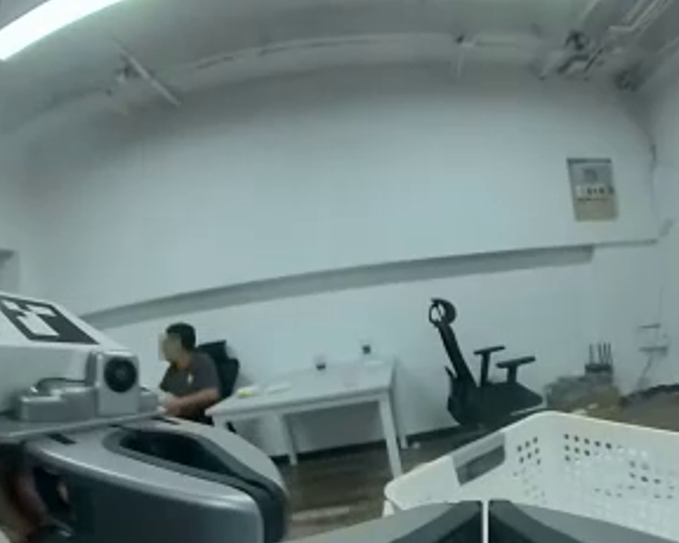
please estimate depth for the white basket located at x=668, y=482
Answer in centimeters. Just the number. 21.7
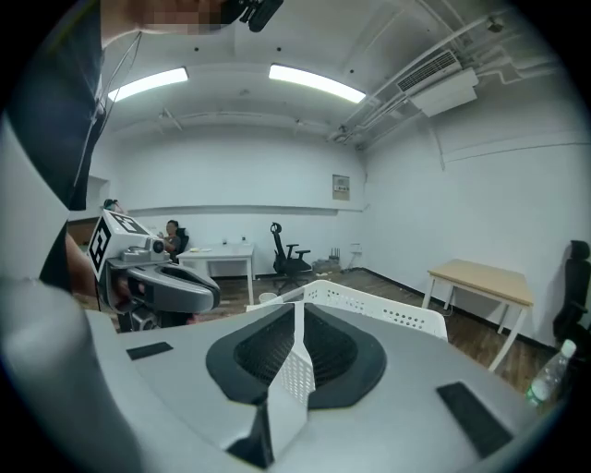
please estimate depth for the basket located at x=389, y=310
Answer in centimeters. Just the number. 28.8
